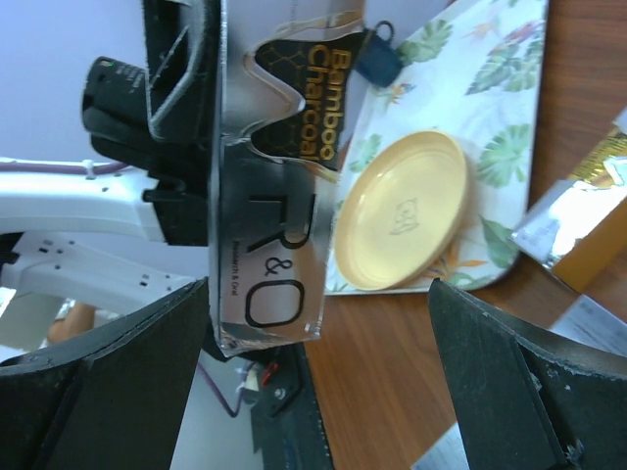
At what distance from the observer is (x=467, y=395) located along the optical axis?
109mm

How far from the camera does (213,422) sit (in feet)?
2.056

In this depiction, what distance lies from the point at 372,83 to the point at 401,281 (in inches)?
16.31

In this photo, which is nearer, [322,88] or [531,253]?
[322,88]

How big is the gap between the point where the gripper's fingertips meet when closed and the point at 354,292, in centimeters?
31.7

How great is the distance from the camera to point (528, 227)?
0.913 feet

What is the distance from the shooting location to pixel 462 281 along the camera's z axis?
1.143 ft

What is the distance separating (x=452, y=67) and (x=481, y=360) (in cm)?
50.6

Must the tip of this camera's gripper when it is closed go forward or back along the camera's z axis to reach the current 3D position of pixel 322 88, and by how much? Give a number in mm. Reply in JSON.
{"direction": "back", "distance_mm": 18}

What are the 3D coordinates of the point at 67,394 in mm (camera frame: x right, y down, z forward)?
(-45, 27, 68)

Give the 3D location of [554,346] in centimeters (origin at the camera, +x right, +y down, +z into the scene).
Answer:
(5.0, 2.2, 8.2)

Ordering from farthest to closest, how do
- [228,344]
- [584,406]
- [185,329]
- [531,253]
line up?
1. [531,253]
2. [228,344]
3. [185,329]
4. [584,406]

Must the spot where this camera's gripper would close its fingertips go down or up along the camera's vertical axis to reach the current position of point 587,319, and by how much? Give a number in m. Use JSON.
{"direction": "down", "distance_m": 0.028}

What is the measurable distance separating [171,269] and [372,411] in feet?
1.825

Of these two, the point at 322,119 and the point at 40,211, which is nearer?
the point at 322,119

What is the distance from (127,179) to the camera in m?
0.319

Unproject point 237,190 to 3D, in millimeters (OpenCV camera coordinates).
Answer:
(-30, -18, 137)

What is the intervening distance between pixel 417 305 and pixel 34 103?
1.929 ft

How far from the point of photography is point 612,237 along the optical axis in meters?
0.250

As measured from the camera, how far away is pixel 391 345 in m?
0.394

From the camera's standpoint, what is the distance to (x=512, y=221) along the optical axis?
0.334m

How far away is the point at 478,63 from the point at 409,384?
384 millimetres

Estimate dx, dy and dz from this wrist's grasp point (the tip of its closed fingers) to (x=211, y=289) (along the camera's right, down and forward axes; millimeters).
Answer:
(-43, 2, 7)

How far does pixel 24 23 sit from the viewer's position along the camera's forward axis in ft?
1.674

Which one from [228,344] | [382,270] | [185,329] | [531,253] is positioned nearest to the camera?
[185,329]

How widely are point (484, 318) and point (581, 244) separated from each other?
194 mm
